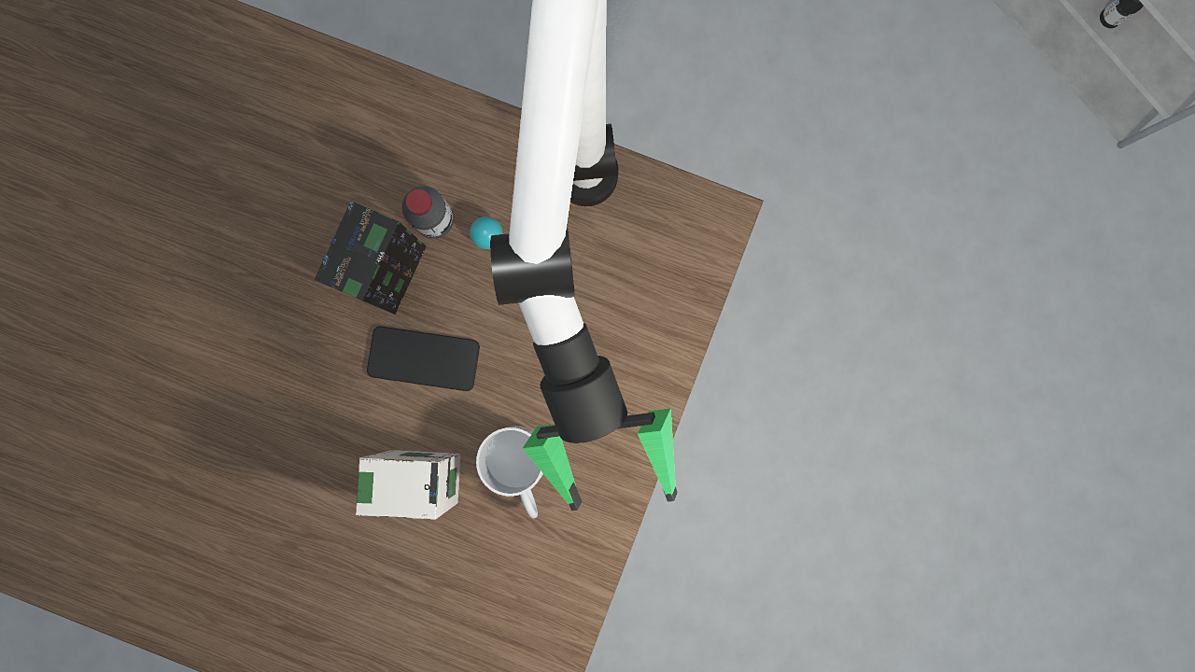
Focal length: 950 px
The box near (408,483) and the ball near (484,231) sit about 0.35 meters from each other.
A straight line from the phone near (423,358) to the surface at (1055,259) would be 1.47 meters long.
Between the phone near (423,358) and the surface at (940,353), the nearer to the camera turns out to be the phone near (423,358).
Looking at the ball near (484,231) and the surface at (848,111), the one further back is the surface at (848,111).
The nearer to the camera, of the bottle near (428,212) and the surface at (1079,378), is the bottle near (428,212).
